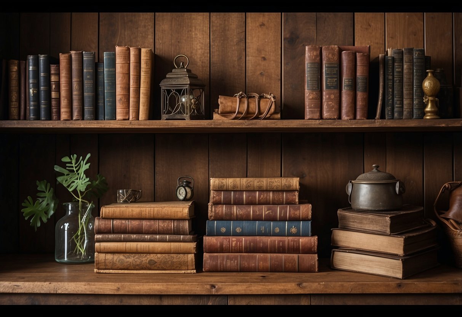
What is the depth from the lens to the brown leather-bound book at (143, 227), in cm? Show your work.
Opposite edges: (94, 225), (192, 227)
True size across the line of sight ≈ 34.5 cm
Apparent size = √((192 - 94)² + (227 - 225)²) = 98 px
Focal length ≈ 460 px
Distance from the camera = focal length · true size / apparent size = 460 · 34.5 / 98 = 161.9 cm
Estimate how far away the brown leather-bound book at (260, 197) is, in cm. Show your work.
Opposite edges: (210, 197), (299, 197)
True size across the line of sight ≈ 31.9 cm
Apparent size = 299 - 210 = 89 px
Distance from the camera = focal length · true size / apparent size = 460 · 31.9 / 89 = 164.9 cm
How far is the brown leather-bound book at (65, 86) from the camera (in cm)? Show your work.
Opposite edges: (65, 53), (65, 120)
True size across the line of sight ≈ 24.7 cm
Apparent size = 120 - 53 = 67 px
Distance from the camera = focal length · true size / apparent size = 460 · 24.7 / 67 = 169.6 cm
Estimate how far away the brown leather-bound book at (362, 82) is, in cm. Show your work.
Opposite edges: (362, 52), (362, 119)
True size across the line of sight ≈ 23.8 cm
Apparent size = 119 - 52 = 67 px
Distance from the camera = focal length · true size / apparent size = 460 · 23.8 / 67 = 163.4 cm
